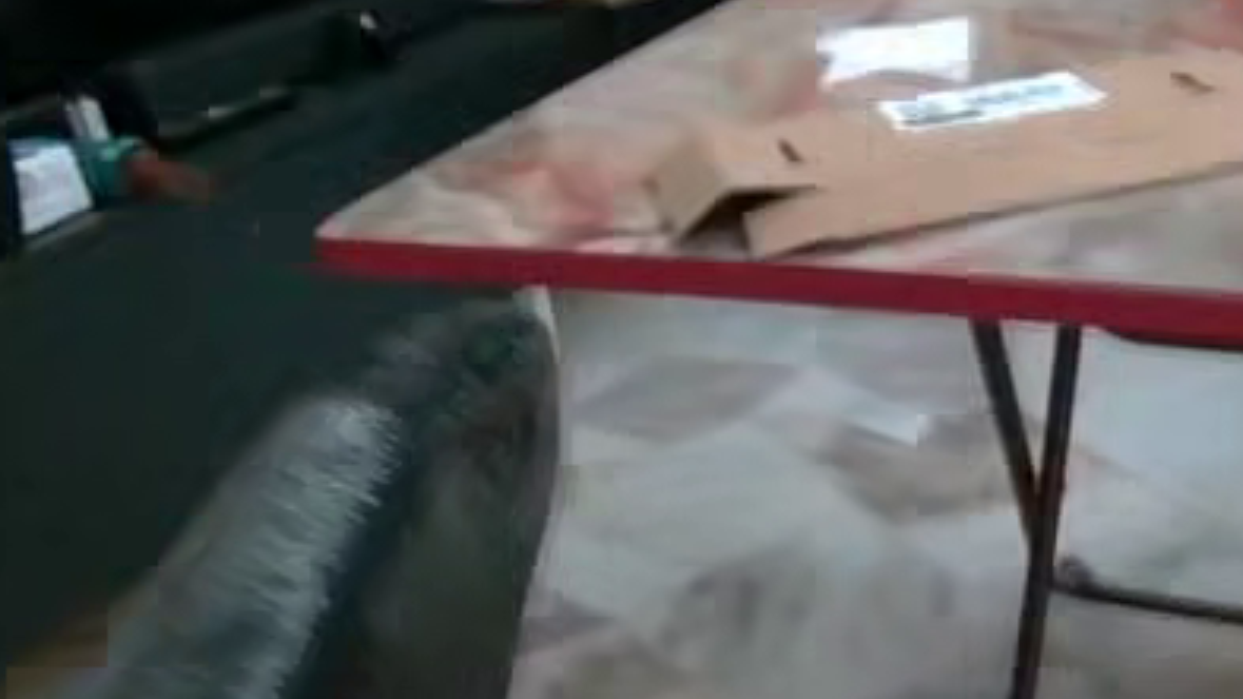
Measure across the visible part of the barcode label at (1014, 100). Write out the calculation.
Actual size: about 10.0 cm
Endpoints: (889, 121), (1092, 87)
Size in pixels = sqrt((1092 - 889)^2 + (121 - 87)^2) = 206 px
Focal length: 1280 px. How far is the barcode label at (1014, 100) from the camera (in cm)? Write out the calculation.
Distance from the camera = focal length * actual size / size in pixels = 1280 * 10.0 / 206 = 62.1 cm
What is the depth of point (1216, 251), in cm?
45.8
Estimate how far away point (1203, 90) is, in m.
0.59
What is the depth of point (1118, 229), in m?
0.49
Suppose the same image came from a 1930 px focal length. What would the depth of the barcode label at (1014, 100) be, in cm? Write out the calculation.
Distance from the camera = focal length * actual size / size in pixels = 1930 * 10.0 / 206 = 93.7 cm
